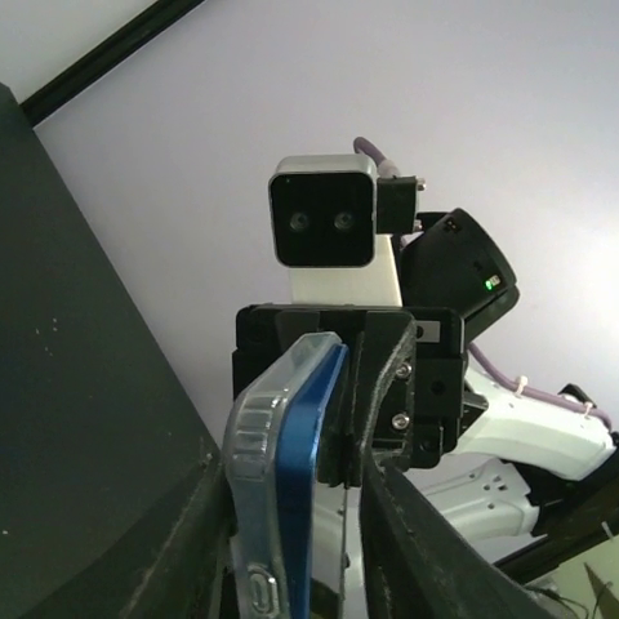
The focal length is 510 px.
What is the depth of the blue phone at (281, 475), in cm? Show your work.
Actual span ≈ 1.5 cm
Opposite edges: (225, 467), (314, 480)
Apparent span = sqrt((314 - 225)^2 + (480 - 467)^2) = 90 px
Distance from the camera = focal length * actual span / apparent span = 510 * 1.5 / 90 = 8.5 cm
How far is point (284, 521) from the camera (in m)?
0.086
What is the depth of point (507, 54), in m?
0.751
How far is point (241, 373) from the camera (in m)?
0.225
